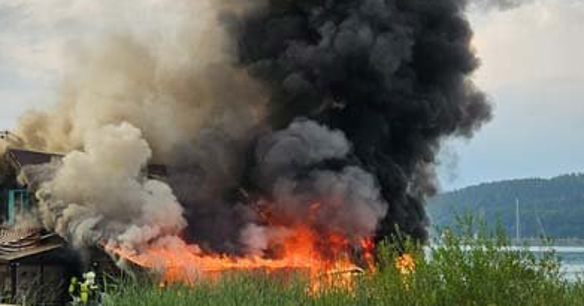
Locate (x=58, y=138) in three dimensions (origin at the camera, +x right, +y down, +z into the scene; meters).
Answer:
(-10.80, -0.69, 35.14)

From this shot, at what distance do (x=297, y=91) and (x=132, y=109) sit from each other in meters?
7.75

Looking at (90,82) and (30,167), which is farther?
(90,82)

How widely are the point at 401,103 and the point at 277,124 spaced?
18.5 feet

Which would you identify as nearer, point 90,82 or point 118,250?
point 118,250

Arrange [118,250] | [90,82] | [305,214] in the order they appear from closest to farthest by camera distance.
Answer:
1. [118,250]
2. [305,214]
3. [90,82]

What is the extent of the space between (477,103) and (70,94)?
20.0 metres

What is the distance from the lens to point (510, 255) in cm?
731

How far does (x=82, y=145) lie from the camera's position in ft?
108

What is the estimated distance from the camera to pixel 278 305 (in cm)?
788

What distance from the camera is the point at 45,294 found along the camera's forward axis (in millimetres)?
24215

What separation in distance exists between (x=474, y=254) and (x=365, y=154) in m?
26.3

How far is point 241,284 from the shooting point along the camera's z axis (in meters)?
9.52

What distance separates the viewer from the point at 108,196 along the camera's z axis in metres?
25.4

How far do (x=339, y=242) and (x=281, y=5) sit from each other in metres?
11.7

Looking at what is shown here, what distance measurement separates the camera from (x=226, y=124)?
3483 centimetres

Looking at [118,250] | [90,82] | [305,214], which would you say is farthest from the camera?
[90,82]

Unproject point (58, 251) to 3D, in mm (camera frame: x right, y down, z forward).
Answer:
(-7705, 3260, 25095)

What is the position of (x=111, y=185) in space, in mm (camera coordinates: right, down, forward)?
(-6096, 1108, 25697)

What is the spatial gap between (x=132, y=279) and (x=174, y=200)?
18.7 m

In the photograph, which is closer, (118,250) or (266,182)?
(118,250)

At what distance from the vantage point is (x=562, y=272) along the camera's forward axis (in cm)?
805

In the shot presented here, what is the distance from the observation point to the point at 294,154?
3034 centimetres
